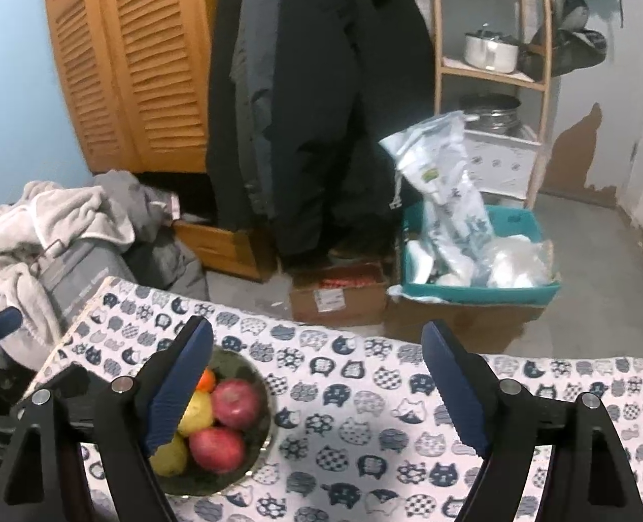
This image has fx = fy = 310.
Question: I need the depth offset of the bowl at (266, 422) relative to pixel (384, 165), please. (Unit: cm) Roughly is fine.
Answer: -25 centimeters

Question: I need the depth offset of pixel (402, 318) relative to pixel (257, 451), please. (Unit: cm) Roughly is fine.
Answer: 33 centimeters

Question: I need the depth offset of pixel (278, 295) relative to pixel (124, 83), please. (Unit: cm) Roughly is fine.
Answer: 37 centimeters

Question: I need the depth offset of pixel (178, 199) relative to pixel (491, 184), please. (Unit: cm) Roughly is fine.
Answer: 33 centimeters

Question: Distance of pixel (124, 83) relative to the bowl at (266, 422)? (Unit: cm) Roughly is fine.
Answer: 93 centimeters

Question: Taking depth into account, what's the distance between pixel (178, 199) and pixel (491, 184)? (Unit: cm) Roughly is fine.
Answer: 102 centimeters

